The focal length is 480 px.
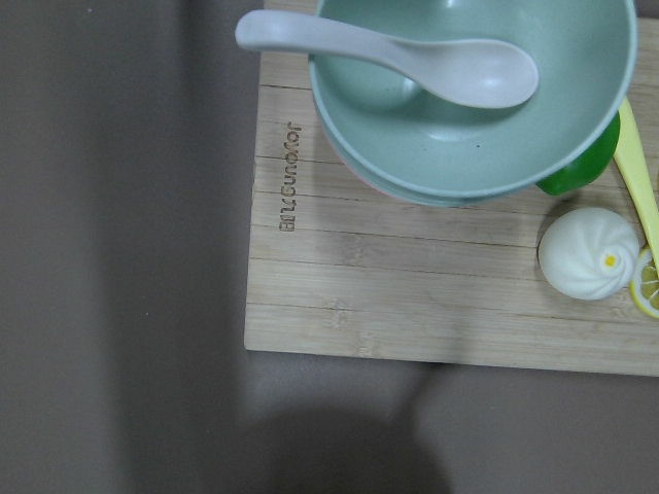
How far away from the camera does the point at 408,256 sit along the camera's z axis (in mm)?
320

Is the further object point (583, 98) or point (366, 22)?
point (366, 22)

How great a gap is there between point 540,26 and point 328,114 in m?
0.119

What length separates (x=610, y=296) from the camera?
1.077 ft

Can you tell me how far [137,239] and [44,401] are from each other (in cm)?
13.8

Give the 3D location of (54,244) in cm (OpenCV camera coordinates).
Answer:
(-18.9, -0.1, 32.5)

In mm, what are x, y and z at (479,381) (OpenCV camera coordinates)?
(107, 98, 345)

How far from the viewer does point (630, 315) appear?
330 mm

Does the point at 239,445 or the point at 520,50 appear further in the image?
the point at 239,445

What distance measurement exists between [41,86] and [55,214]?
84 millimetres

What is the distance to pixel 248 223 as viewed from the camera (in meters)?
0.325

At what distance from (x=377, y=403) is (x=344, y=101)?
219mm

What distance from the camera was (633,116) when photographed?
1.016ft

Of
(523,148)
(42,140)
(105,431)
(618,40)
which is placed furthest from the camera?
(105,431)

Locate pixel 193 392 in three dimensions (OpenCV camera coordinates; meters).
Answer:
(-0.099, 0.106, 0.341)

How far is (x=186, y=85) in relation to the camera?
313 mm

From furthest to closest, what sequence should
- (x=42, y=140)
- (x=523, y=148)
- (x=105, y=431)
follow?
(x=105, y=431), (x=42, y=140), (x=523, y=148)

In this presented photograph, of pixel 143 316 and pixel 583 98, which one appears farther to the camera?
pixel 143 316

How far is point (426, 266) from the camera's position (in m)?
0.322

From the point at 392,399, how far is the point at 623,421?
0.565 feet

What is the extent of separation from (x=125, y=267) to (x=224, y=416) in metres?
0.128

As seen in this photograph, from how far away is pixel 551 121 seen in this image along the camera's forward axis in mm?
226

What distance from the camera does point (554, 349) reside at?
332 mm
